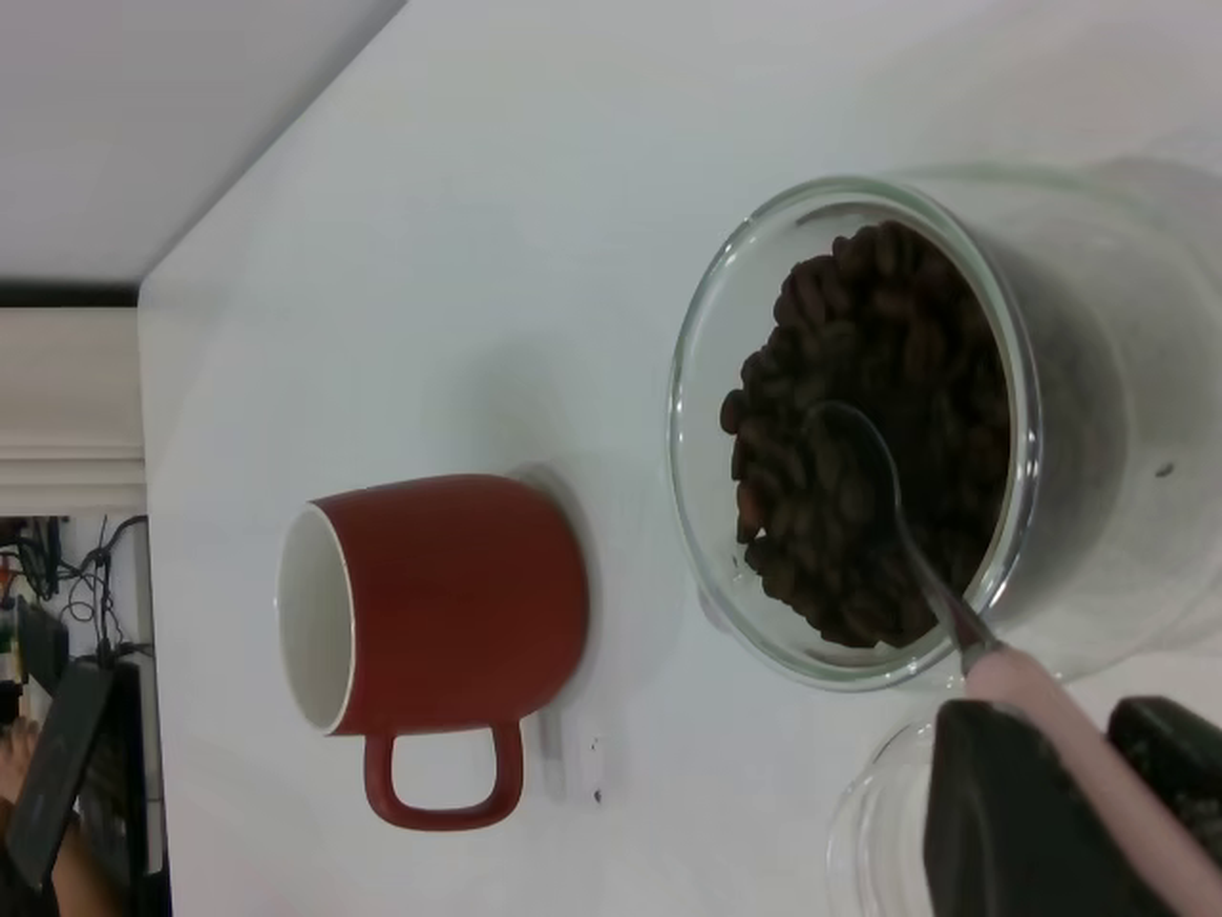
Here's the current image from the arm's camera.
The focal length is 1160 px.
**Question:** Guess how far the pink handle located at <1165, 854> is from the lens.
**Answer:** 4.4 inches.

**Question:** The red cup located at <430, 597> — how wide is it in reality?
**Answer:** Approximately 4.2 inches.

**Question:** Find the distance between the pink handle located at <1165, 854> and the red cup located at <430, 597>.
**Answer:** I'd say 10.9 inches.

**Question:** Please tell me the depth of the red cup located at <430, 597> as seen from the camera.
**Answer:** Approximately 14.4 inches.

